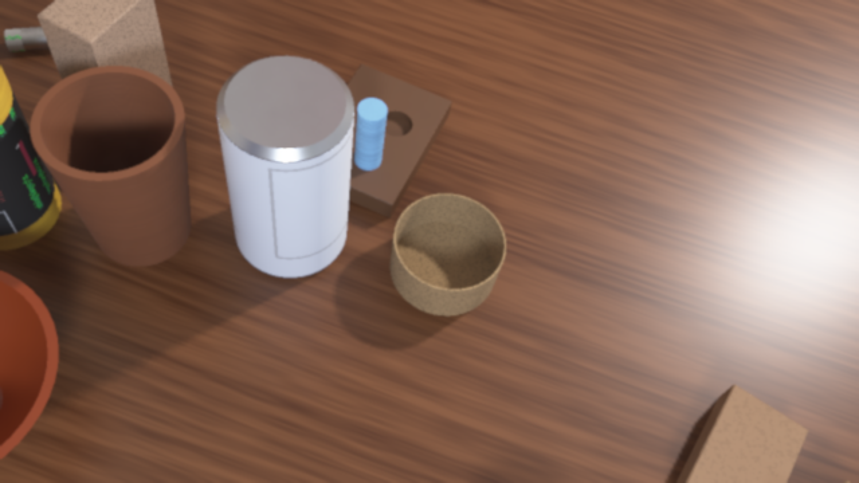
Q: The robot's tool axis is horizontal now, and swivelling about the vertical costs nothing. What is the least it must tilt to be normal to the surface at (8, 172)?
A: approx. 0 deg
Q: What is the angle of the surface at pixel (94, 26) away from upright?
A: approx. 89 deg
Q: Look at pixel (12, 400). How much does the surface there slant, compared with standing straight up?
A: approx. 41 deg
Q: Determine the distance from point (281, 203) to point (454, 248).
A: approx. 13 centimeters
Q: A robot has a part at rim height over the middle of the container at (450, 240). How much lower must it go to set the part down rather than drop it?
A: approx. 3 centimeters
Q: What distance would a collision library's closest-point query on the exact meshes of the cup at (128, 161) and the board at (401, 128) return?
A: approx. 7 centimeters
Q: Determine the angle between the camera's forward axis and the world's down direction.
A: approx. 32 deg
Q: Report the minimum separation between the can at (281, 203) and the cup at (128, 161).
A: approx. 2 centimeters
